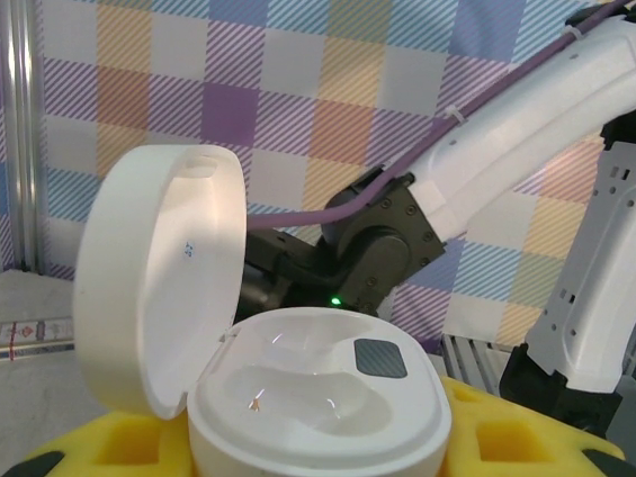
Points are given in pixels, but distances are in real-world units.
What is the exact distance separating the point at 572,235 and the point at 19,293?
2.745 ft

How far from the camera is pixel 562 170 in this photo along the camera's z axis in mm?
643

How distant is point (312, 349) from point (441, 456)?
1.08 inches

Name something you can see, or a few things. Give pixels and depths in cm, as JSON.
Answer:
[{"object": "white charging case", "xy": [321, 417], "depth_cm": 6.4}, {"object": "plaid wall", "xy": [302, 79], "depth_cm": 65.8}]

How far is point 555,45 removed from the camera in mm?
291

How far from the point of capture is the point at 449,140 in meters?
0.286

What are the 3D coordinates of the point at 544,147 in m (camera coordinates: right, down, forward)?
(0.147, -0.059, 0.285)

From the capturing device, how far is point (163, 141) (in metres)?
0.711

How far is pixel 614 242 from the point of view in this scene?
1.073 ft

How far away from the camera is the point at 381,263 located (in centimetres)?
27.3

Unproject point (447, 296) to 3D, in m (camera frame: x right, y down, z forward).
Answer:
(0.211, 0.094, 0.720)

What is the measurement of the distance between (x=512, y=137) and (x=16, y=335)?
0.570 m

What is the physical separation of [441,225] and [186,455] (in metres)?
0.248

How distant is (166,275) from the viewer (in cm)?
7.4

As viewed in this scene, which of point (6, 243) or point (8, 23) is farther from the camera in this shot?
point (6, 243)

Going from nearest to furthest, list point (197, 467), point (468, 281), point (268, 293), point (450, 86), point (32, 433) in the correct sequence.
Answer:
point (197, 467), point (268, 293), point (32, 433), point (450, 86), point (468, 281)

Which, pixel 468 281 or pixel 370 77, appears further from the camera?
pixel 468 281

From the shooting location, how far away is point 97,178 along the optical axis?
0.743 metres
